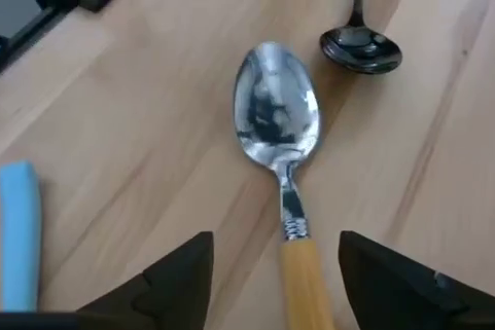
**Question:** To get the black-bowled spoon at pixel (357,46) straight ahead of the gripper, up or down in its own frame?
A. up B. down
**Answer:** A

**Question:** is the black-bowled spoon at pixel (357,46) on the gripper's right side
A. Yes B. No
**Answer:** A

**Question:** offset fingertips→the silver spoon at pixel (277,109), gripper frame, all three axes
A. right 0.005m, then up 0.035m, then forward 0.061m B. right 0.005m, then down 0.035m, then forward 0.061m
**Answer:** A

